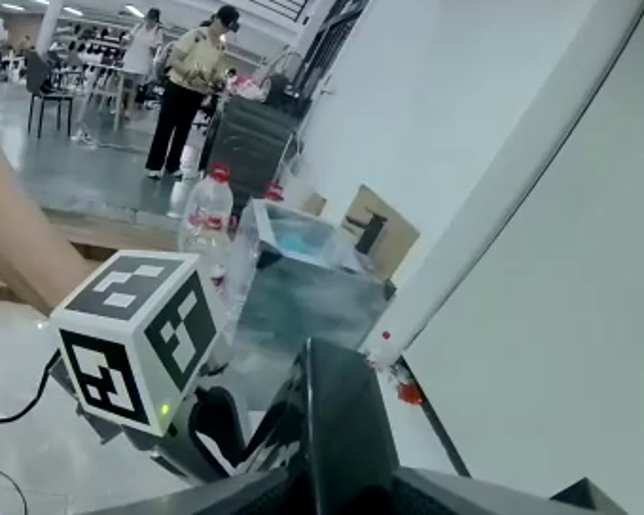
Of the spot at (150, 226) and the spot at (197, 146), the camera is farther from the spot at (197, 146).
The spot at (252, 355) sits 101.0 cm from the camera.
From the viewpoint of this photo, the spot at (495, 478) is 64.5 cm away.
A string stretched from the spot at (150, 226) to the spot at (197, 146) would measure 226.9 cm.
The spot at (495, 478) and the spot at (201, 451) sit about 97.7 cm from each other.
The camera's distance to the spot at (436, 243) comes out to 97.3 cm.
